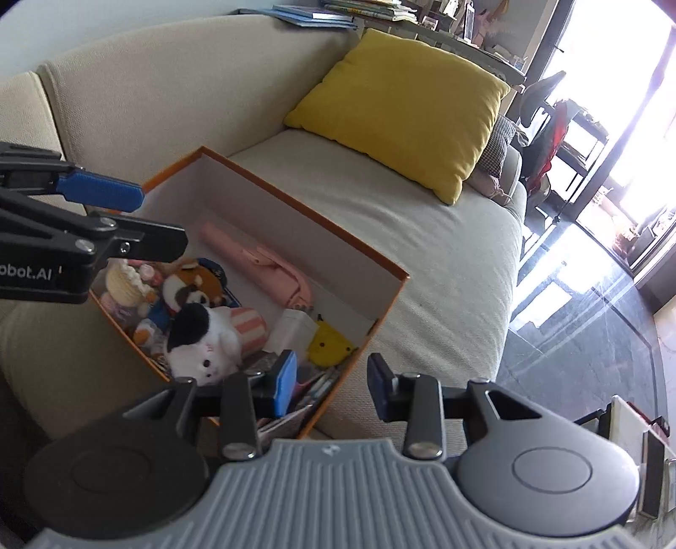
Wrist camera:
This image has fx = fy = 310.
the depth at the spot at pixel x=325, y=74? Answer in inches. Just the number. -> 23.5
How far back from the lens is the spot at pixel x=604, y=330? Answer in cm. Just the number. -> 133.5
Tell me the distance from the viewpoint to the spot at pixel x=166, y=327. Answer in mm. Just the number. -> 292
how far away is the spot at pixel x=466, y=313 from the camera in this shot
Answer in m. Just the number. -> 0.448
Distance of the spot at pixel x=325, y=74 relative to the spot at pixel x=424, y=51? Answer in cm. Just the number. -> 24.0
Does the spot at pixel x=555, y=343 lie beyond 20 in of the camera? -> Yes.
